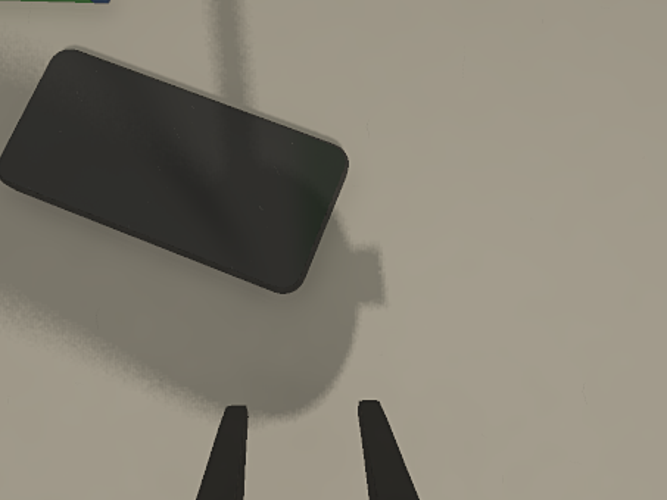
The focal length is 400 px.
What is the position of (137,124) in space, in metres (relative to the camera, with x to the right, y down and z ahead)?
(-0.096, -0.060, 0.196)

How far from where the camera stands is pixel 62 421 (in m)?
0.163

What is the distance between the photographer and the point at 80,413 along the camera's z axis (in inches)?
6.49

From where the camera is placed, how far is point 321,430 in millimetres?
171

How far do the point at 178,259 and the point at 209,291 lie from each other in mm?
22

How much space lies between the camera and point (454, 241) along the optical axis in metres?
0.199

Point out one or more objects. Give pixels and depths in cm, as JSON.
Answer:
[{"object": "phone", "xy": [175, 169], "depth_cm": 19.1}]

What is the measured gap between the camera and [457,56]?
0.226m

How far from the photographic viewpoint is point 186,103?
0.200 metres

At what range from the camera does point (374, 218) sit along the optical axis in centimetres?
20.0

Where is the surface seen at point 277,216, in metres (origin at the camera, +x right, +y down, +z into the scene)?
(-0.027, -0.015, 0.188)

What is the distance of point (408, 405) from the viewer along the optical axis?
17.7 centimetres

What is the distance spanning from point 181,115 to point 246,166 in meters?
0.042
